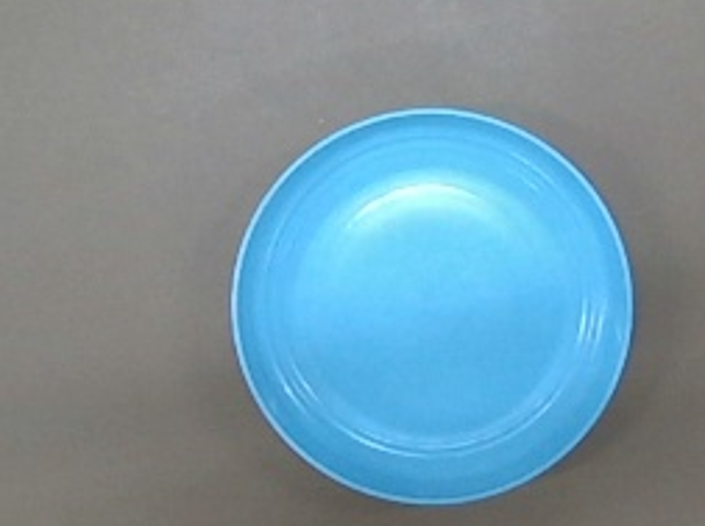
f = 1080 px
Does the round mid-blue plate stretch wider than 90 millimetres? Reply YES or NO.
YES

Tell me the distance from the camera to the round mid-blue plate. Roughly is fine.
The depth is 551 millimetres.

